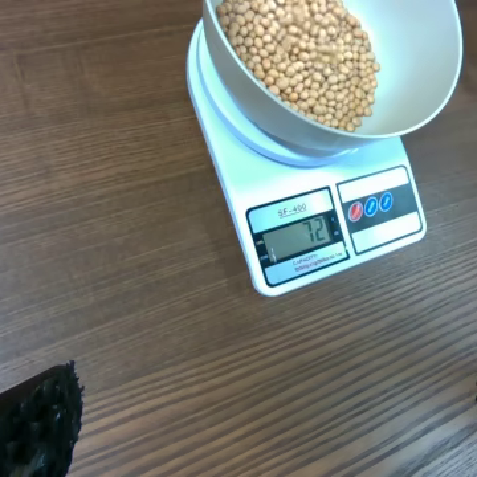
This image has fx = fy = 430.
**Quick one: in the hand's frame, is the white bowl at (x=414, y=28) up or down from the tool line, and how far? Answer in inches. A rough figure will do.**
Shift 3 in up.

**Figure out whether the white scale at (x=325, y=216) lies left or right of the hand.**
Right, as far as I can tell.

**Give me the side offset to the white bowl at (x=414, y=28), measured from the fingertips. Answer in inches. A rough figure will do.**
My estimate is 3 in to the right.

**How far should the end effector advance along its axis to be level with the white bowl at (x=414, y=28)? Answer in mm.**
Something like 264 mm.

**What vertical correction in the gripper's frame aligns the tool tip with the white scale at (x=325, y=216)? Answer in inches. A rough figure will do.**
Go 2 in down.

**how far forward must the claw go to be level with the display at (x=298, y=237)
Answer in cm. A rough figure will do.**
Approx. 20 cm.

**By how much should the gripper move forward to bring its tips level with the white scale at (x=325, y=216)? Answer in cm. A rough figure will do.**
That'd be 21 cm.

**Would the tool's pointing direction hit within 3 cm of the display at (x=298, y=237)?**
No.

